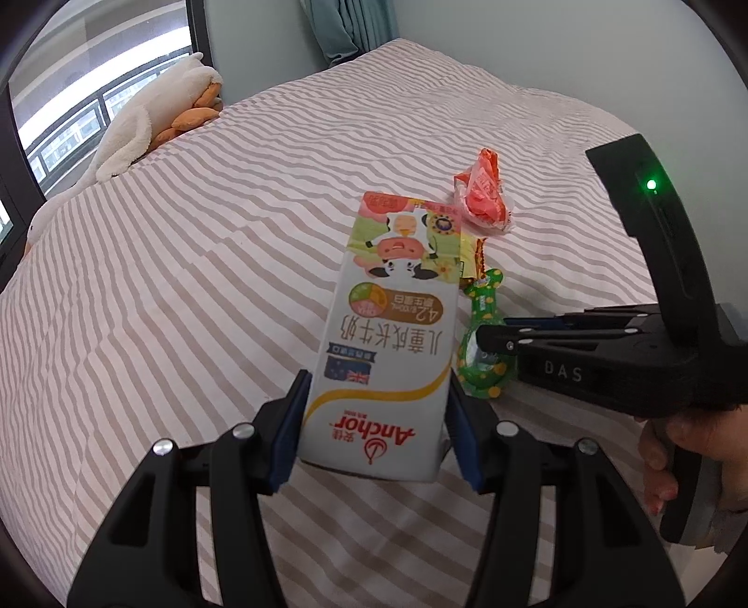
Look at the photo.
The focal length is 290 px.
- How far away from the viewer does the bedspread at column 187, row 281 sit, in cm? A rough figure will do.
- approx. 24 cm
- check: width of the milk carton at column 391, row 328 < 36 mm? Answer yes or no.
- no
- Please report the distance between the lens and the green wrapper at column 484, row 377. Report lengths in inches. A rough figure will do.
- approx. 7 in
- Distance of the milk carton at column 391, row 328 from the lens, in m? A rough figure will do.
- approx. 0.10 m
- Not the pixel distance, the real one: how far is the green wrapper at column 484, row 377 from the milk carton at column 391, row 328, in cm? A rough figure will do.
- approx. 11 cm
